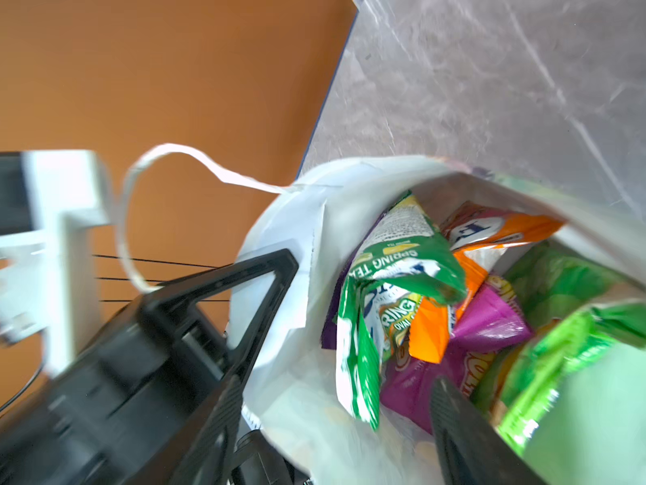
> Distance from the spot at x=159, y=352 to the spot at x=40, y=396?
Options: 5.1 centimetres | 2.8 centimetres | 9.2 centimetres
5.1 centimetres
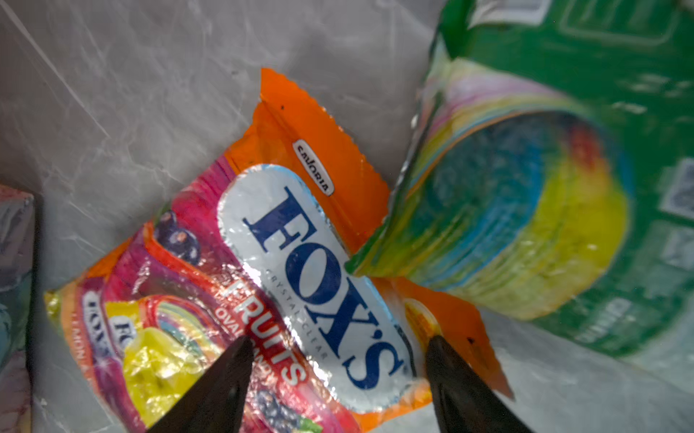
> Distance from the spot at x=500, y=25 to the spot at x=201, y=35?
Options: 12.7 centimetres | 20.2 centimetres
12.7 centimetres
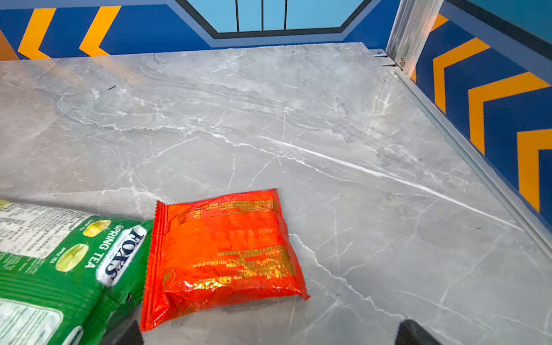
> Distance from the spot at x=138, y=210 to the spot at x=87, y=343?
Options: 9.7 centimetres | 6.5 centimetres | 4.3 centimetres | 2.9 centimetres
9.7 centimetres
